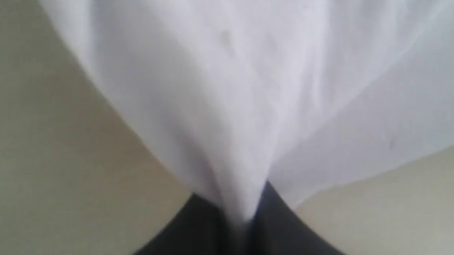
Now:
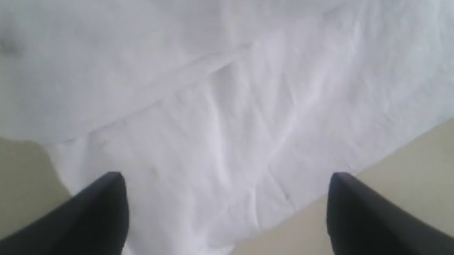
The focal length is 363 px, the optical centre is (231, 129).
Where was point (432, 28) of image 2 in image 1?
out of view
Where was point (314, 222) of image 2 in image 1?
out of view
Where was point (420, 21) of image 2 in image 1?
out of view
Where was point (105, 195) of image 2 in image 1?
on the gripper
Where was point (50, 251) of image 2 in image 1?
on the gripper
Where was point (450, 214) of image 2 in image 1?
out of view
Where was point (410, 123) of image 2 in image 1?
out of view
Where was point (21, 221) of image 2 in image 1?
out of view
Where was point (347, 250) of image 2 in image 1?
on the gripper
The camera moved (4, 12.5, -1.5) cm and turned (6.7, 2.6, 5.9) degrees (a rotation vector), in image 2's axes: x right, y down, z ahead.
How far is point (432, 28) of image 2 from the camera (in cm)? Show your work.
In image 1: out of view, so can't triangulate
Depth ≈ 24.0 cm
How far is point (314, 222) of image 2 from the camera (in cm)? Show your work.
In image 1: out of view, so can't triangulate
Depth ≈ 25.3 cm
